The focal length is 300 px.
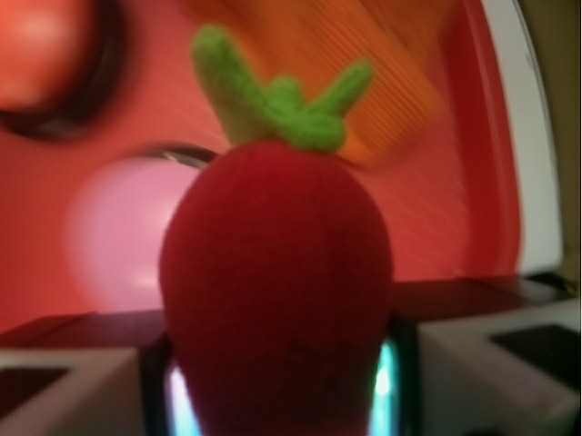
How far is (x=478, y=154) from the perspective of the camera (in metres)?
0.145

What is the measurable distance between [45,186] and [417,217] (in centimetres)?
19.4

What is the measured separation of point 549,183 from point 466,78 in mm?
78

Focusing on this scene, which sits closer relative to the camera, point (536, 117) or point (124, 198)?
point (124, 198)

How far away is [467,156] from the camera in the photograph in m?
0.149

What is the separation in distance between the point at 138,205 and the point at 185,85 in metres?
0.065

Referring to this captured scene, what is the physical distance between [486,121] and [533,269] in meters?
0.090

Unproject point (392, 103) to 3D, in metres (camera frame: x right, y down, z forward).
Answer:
(0.049, -0.050, 0.123)

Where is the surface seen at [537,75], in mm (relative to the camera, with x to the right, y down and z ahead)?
(144, -81, 148)

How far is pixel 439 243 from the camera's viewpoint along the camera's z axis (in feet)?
0.503

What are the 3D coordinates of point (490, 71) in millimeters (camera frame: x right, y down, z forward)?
(102, -72, 133)

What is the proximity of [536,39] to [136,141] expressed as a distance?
0.222 m

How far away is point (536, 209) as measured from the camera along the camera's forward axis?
0.510 feet

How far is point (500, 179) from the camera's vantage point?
0.140 meters

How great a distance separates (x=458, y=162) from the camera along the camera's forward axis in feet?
0.495

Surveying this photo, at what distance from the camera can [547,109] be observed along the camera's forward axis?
0.492 feet

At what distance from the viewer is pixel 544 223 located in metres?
0.156

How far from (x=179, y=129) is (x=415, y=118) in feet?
0.359

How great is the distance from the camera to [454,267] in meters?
0.154

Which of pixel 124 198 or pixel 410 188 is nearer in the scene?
pixel 124 198

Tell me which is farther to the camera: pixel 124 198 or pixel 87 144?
pixel 87 144
